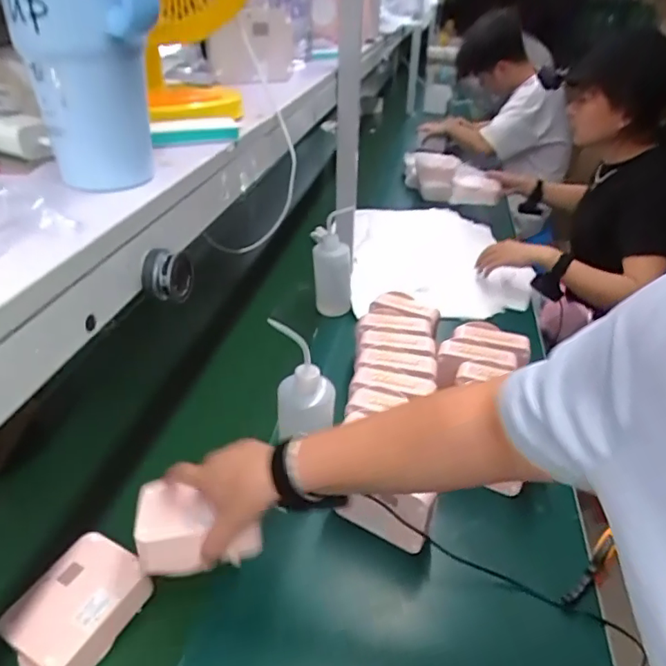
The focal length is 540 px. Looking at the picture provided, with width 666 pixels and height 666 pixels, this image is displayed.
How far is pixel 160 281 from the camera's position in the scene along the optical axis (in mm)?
393

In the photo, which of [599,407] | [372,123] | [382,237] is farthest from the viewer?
[372,123]

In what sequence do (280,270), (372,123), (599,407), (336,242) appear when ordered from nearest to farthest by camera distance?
1. (599,407)
2. (336,242)
3. (280,270)
4. (372,123)

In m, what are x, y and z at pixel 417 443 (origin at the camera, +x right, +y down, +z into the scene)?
(0.076, 0.100, 0.485)

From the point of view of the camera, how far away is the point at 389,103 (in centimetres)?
265.8

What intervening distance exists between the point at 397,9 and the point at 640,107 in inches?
54.50

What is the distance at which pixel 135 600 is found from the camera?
58.2cm

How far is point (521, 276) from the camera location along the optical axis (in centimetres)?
112.7

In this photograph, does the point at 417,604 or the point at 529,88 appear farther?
the point at 529,88

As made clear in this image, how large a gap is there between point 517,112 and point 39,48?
5.496 feet

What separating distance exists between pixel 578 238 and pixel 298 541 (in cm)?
80.1

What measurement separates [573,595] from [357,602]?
0.249 meters

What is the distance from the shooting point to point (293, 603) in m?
0.633

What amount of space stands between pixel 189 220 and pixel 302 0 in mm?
614

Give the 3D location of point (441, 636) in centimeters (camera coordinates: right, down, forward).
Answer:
(12.6, 35.3, 62.5)

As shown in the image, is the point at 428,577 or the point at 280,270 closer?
the point at 428,577

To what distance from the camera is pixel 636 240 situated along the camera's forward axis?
103.2 centimetres

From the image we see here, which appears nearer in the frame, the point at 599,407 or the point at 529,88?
the point at 599,407

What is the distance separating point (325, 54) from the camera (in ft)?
3.496

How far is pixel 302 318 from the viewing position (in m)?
1.078

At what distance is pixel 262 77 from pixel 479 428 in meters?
0.590

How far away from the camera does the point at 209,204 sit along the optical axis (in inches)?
19.13

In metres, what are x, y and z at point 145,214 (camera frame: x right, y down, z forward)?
(-0.132, -0.083, 0.377)
